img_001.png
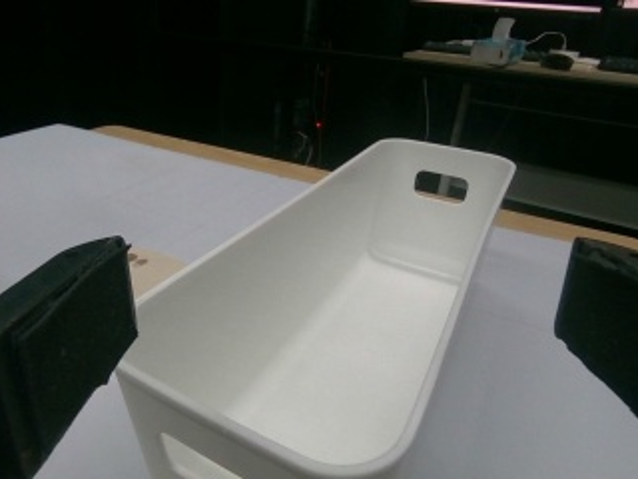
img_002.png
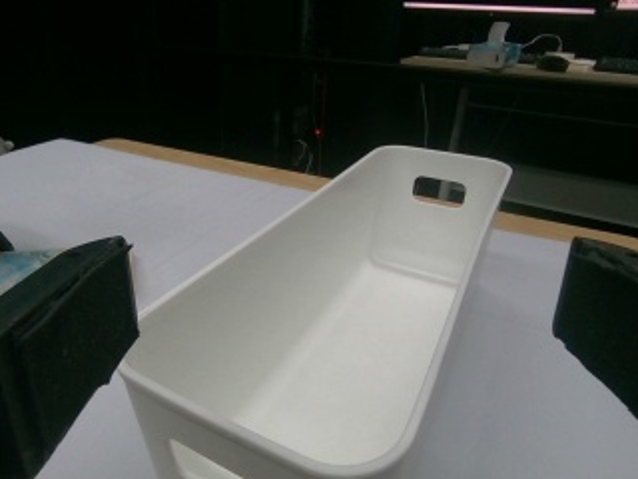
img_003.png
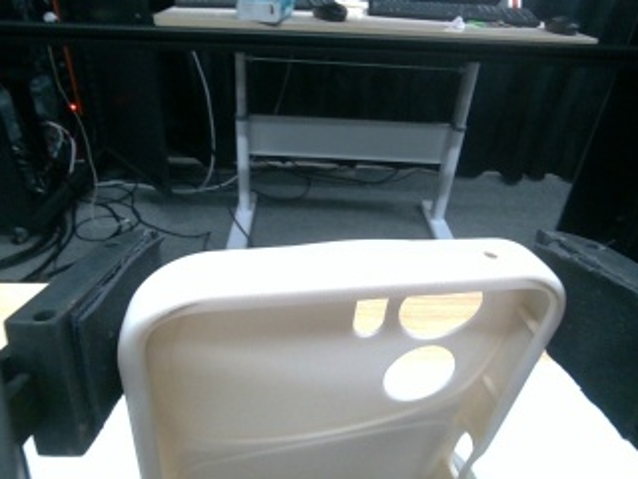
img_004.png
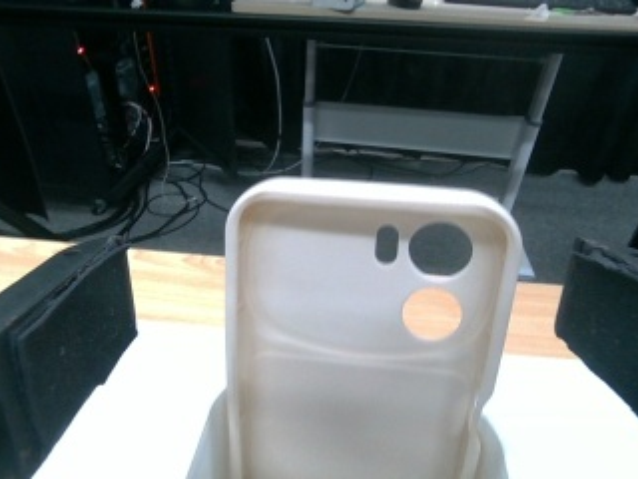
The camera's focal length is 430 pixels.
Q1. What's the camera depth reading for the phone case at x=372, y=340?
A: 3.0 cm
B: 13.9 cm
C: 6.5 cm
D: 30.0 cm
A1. B

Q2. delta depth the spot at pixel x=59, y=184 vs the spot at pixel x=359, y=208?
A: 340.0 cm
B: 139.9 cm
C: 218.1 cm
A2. B

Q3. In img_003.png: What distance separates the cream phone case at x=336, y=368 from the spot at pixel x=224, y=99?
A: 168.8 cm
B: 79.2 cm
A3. A

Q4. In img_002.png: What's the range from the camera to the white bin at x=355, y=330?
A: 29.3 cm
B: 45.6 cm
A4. A

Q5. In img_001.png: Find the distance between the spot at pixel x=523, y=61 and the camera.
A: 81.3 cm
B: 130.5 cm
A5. B

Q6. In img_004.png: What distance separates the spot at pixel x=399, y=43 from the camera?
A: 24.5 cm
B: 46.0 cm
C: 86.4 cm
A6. C

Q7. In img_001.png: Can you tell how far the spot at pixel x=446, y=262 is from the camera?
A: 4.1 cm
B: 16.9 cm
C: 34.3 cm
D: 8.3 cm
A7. C

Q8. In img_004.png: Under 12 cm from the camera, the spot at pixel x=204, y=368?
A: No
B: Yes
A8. A

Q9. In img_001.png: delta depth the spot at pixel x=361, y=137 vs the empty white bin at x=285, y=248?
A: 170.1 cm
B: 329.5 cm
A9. A

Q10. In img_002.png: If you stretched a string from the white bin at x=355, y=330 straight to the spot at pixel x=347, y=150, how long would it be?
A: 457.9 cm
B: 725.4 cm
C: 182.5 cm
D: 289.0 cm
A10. C

